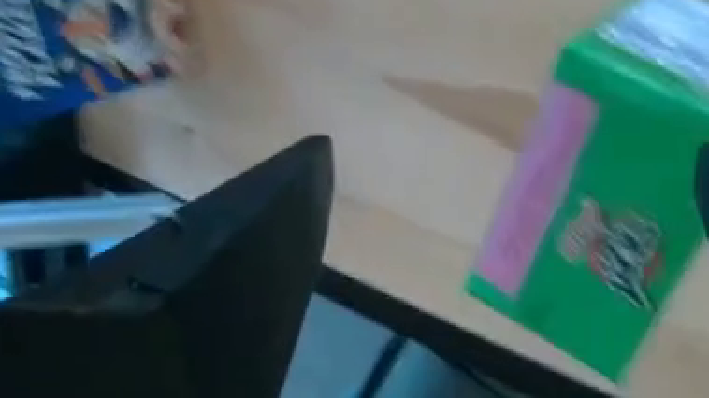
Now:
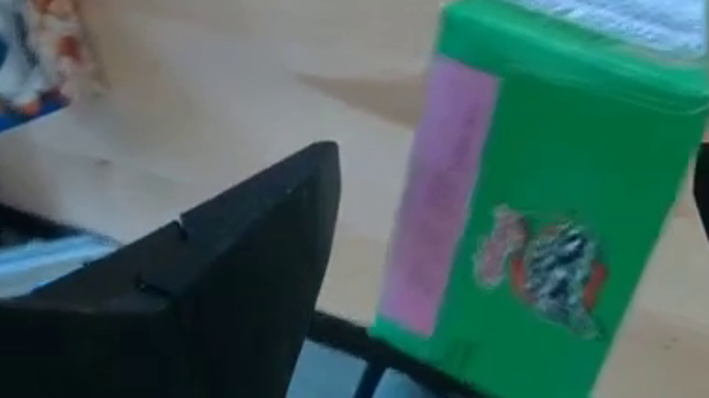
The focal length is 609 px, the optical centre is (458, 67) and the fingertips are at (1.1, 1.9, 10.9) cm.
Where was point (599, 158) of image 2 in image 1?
[670, 163]
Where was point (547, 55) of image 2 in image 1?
[637, 89]
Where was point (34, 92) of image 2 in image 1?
[145, 62]
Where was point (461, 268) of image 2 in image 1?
[548, 244]
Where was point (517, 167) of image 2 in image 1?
[604, 170]
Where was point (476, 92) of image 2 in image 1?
[579, 111]
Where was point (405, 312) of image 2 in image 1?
[496, 275]
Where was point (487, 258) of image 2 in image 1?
[571, 238]
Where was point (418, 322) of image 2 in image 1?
[506, 283]
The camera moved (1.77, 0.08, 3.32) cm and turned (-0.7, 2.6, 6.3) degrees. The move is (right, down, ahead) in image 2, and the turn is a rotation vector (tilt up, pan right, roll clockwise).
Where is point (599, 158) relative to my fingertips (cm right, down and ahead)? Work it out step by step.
In image 1: (670, 163)
Lens distortion: small
Corrected for the turn = (670, 163) rotated by (0.7, -2.6, -6.3) degrees = (648, 132)
Parallax in x = 648 - 599 = 49 px
Pixels from centre = 648 - 458 = 190 px
Depth = (focal length × move right - pixels from centre × move ahead) / parallax = (609 × 1.77 - 190 × 3.32) / 49 = (1077.93 - 630.8) / 49 = 447.13 / 49 = 9.1 cm
Right of the camera = (x - centre x) × depth / focal length = (599 - 458) × 9.1 / 609 = 2.1 cm
Down from the camera = (y - centre y) × depth / focal length = (158 - 67) × 9.1 / 609 = 1.4 cm
Offset = (right, down, depth) - fingertips = (2.1, 1.4, 9.1) - (1.1, 1.9, 10.9) = (1.0, -0.5, -1.8) cm
If I closed now, would that point be between the fingertips? maybe
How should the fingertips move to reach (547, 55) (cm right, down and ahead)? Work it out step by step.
In image 1: (637, 89)
Lens distortion: small
Corrected for the turn = (637, 89) rotated by (0.7, -2.6, -6.3) degrees = (608, 63)
Parallax in x = 608 - 547 = 61 px
Pixels from centre = 608 - 458 = 150 px
Depth = (focal length × move right - pixels from centre × move ahead) / parallax = (609 × 1.77 - 150 × 3.32) / 61 = (1077.93 - 498) / 61 = 579.93 / 61 = 9.5 cm
Right of the camera = (x - centre x) × depth / focal length = (547 - 458) × 9.5 / 609 = 1.4 cm
Down from the camera = (y - centre y) × depth / focal length = (55 - 67) × 9.5 / 609 = -0.2 cm
Offset = (right, down, depth) - fingertips = (1.4, -0.2, 9.5) - (1.1, 1.9, 10.9) = (0.3, -2.1, -1.4) cm
If I closed now, would that point be between the fingertips? no
